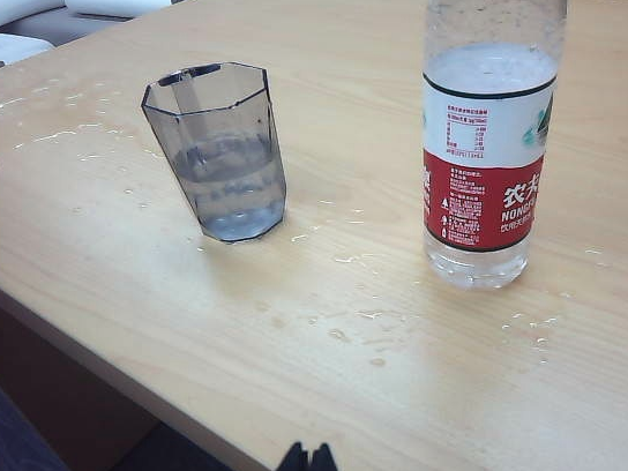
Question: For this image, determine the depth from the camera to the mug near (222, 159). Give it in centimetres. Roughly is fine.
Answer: 33

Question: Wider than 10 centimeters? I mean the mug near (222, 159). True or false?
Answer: False

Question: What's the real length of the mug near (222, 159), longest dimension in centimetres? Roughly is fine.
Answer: 12

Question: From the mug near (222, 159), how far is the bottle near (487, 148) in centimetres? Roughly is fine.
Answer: 17

